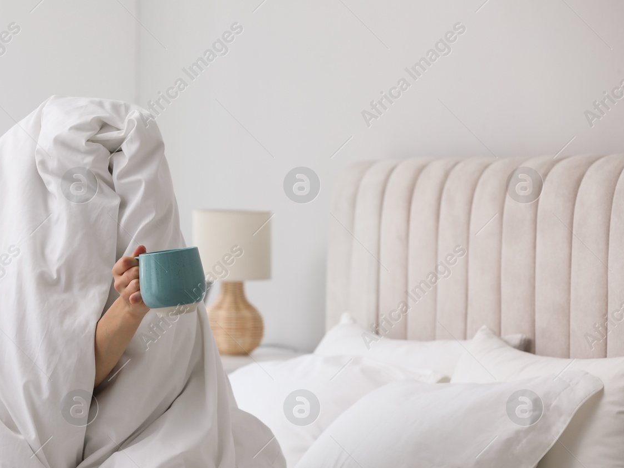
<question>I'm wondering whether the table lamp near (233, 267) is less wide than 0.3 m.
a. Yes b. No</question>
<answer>a</answer>
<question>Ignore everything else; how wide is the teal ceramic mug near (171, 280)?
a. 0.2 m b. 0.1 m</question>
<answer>b</answer>
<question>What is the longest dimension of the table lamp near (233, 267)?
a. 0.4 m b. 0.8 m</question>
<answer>a</answer>
